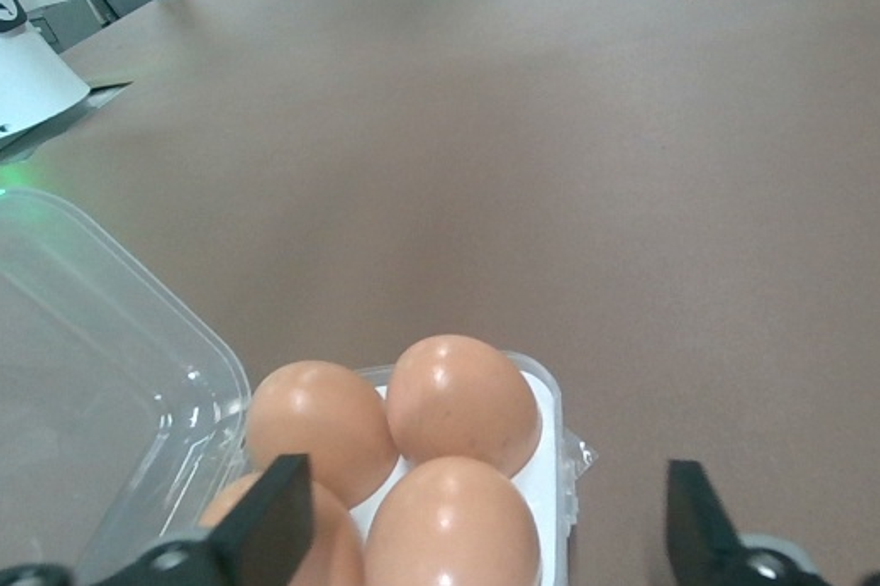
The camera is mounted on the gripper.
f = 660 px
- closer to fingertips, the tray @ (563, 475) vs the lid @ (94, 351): The tray.
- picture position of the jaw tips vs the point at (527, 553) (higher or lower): Higher.
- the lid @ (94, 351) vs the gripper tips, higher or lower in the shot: Higher.
